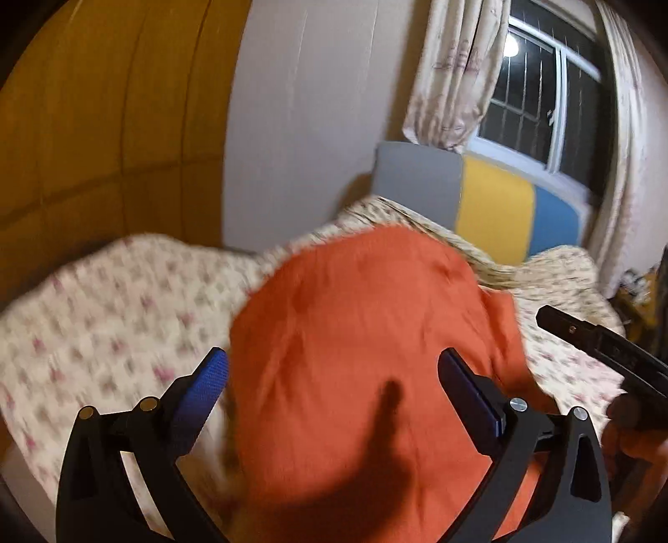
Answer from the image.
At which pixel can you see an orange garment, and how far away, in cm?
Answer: x=368, y=318, 18 centimetres
